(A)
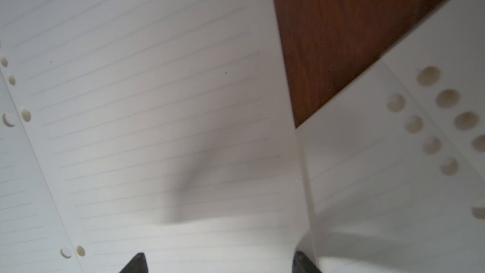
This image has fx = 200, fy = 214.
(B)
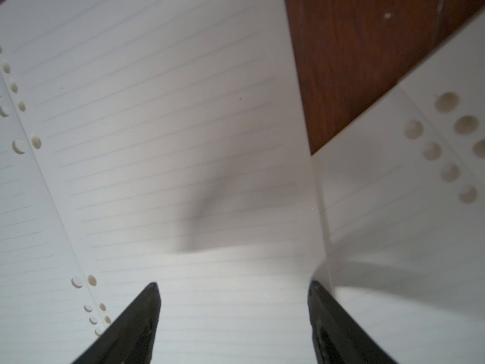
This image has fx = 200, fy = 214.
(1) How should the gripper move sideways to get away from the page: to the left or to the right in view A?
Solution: right
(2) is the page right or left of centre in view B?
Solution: left
